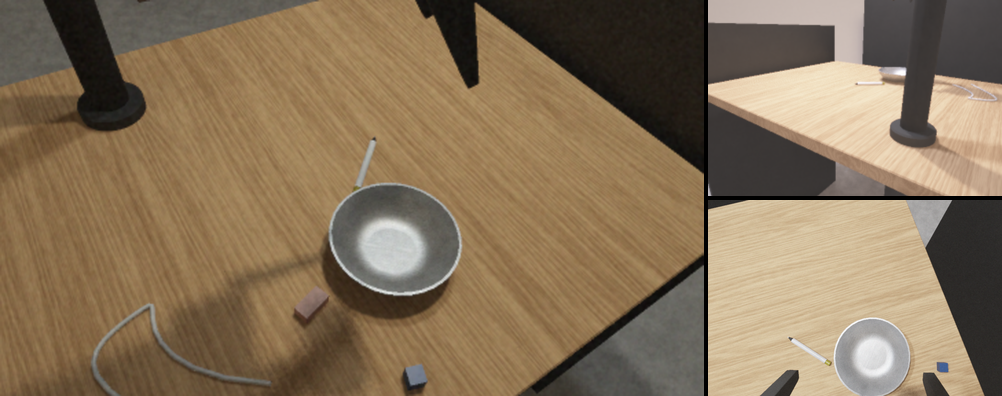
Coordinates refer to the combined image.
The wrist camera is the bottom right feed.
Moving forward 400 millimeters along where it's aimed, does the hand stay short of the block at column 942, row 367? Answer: No
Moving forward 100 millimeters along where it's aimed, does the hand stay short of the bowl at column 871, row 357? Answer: Yes
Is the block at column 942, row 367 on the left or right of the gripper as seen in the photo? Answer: My answer: right.
